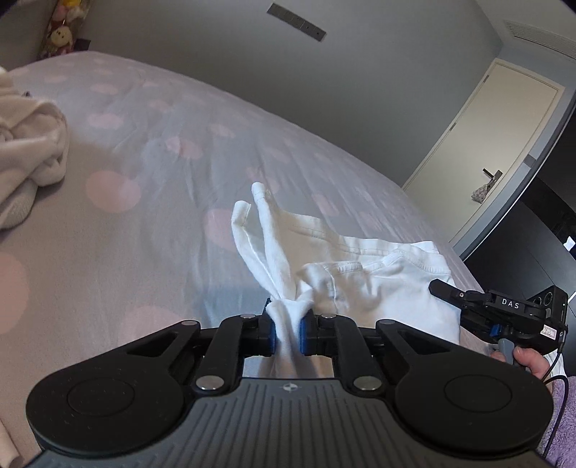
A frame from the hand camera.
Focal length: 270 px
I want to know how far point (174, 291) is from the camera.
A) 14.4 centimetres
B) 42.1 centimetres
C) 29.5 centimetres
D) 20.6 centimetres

D

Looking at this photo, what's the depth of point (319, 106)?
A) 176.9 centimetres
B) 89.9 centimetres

A

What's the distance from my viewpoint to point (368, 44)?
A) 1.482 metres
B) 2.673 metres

A

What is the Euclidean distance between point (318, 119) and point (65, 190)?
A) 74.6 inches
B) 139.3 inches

A

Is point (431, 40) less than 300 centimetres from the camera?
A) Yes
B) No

A

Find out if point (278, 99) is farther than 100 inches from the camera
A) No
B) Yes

A

